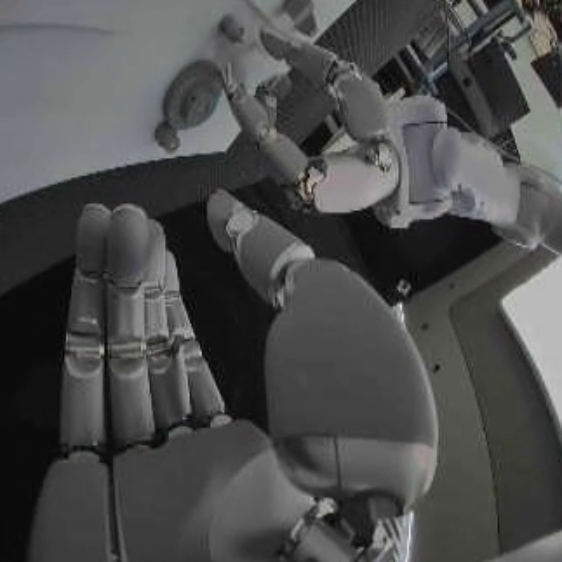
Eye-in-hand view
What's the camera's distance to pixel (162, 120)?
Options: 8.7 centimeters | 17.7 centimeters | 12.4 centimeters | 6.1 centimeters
17.7 centimeters
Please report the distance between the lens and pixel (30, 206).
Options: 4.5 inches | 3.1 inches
4.5 inches
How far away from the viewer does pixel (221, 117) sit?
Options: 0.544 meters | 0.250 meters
0.250 meters
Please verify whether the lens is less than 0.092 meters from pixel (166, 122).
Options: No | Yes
No
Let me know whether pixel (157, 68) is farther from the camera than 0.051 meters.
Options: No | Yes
Yes
